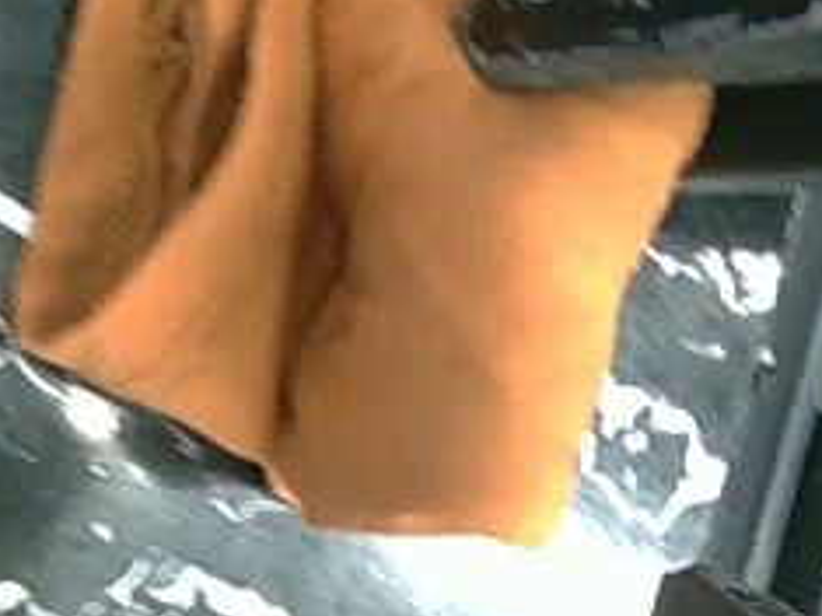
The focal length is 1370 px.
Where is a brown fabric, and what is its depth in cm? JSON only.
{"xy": [313, 246], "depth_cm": 18.9}
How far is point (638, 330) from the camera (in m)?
0.254
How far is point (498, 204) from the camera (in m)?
0.173
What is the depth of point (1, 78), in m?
0.181
